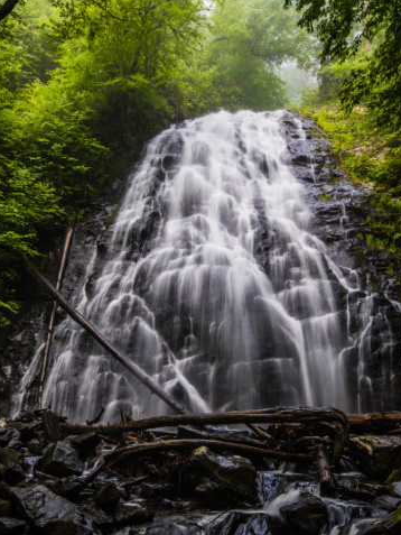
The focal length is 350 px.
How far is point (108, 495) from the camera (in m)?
4.145
